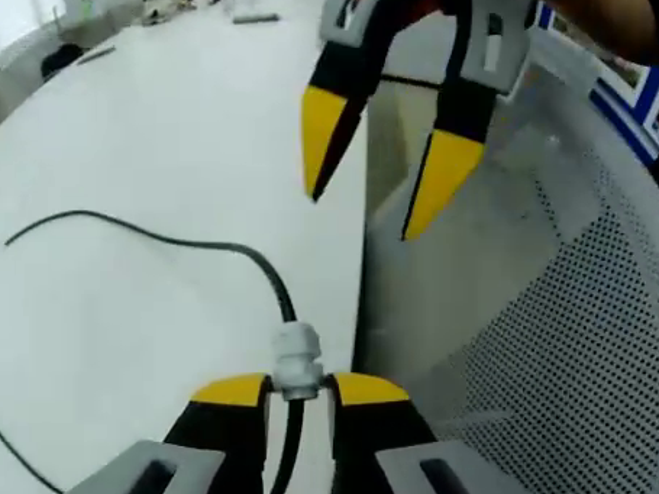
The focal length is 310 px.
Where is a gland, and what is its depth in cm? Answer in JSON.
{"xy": [296, 355], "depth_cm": 11.0}
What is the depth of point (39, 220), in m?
0.354
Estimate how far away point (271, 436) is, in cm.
20.9
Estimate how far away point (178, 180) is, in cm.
38.7
